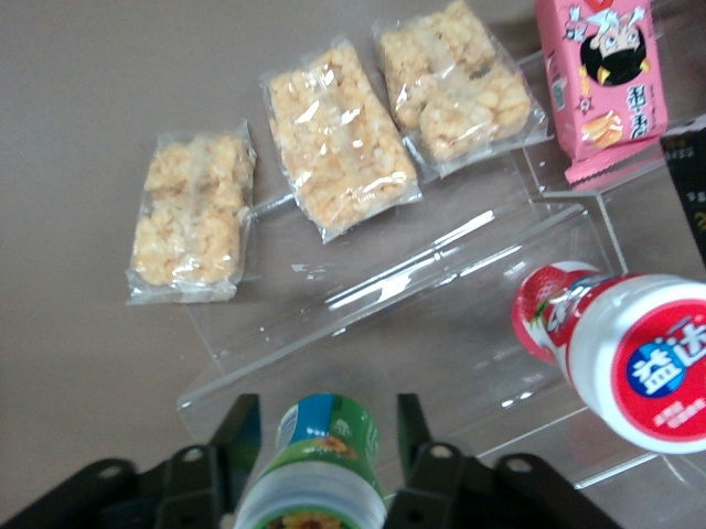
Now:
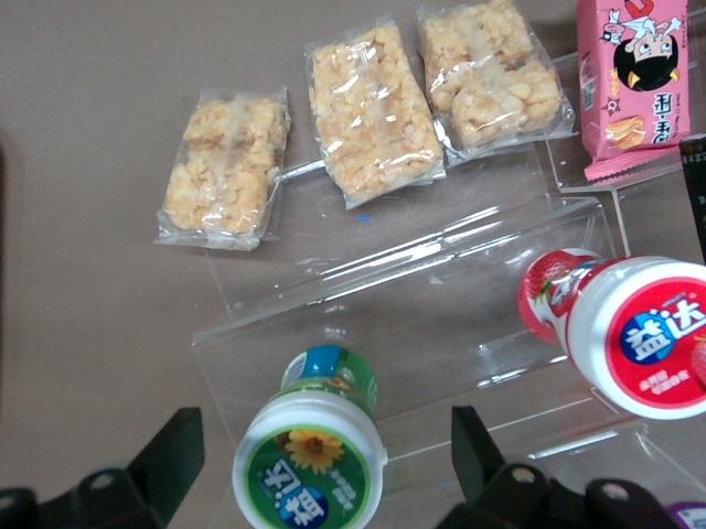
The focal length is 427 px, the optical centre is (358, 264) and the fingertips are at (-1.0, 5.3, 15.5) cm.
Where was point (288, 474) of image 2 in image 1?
out of view
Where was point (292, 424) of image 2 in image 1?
[284, 508]
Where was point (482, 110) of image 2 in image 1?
[451, 125]
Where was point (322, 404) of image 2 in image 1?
[314, 480]
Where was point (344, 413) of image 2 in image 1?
[339, 486]
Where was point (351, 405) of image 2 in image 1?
[346, 472]
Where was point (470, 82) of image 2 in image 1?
[435, 95]
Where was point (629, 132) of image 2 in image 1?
[606, 130]
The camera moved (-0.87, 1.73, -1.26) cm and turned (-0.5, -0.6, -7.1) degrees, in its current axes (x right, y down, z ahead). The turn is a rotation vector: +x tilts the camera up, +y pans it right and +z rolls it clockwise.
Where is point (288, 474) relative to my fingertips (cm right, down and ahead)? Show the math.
Same point in image 1: out of view, so can't triangulate
Depth ≈ 14.9 cm
Right of the camera = (x − centre x) × depth / focal length = (288 − 358) × 14.9 / 427 = -2.4 cm
Down from the camera = (y − centre y) × depth / focal length = (474 − 264) × 14.9 / 427 = 7.3 cm
Offset = (right, down, depth) − fingertips = (-2.4, 7.3, 14.9) − (-1.0, 5.3, 15.5) = (-1.4, 2.0, -0.6) cm
Between the fingers? no
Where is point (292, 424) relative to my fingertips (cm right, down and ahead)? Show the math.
Same point in image 1: (284, 508)
Lens distortion: small
Corrected for the turn = (284, 508) rotated by (0.5, 0.6, 7.1) degrees = (260, 492)
Shift in y = 492 − 424 = 68 px
Pixels from centre = 492 − 264 = 228 px
Depth = (focal length × move down − pixels from centre × move ahead) / shift = (427 × 1.73 − 228 × (-1.26)) / 68 = (738.71 − (-287.28)) / 68 = 1025.99 / 68 = 15.1 cm
Right of the camera = (x − centre x) × depth / focal length = (292 − 358) × 15.1 / 427 = -2.3 cm
Down from the camera = (y − centre y) × depth / focal length = (424 − 264) × 15.1 / 427 = 5.7 cm
Offset = (right, down, depth) − fingertips = (-2.3, 5.7, 15.1) − (-1.0, 5.3, 15.5) = (-1.3, 0.4, -0.4) cm
Between the fingers? yes
